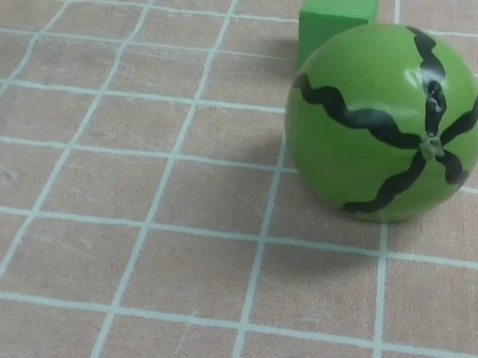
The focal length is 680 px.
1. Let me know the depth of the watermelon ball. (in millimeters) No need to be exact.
235 mm.
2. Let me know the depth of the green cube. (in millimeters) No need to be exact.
329 mm.
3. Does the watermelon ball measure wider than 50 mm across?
Yes.
